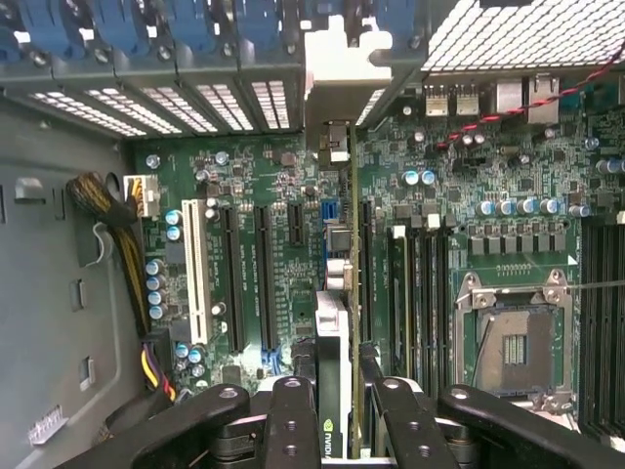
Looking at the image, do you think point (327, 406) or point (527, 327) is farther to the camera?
point (527, 327)

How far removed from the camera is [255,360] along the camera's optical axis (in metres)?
0.242

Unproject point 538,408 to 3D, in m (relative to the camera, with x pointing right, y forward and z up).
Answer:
(0.145, 0.242, -0.108)

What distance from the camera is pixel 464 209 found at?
0.777 feet

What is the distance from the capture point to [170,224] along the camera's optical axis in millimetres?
226

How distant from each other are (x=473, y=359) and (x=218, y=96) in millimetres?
214

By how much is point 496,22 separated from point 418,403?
138mm

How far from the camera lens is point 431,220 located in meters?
0.218

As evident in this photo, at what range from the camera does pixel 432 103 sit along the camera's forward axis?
0.217 metres

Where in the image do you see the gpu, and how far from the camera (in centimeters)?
(332, 313), 14.1 centimeters

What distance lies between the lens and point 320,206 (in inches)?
9.14

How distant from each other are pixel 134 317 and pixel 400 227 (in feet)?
0.551

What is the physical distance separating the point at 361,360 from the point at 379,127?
149 millimetres

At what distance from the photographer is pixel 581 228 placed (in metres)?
0.240

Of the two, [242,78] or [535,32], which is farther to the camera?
[535,32]

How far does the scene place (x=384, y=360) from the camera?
9.52 inches

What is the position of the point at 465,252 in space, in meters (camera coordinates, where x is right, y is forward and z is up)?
(0.096, 0.239, -0.008)

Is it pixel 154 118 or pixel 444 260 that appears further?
pixel 444 260
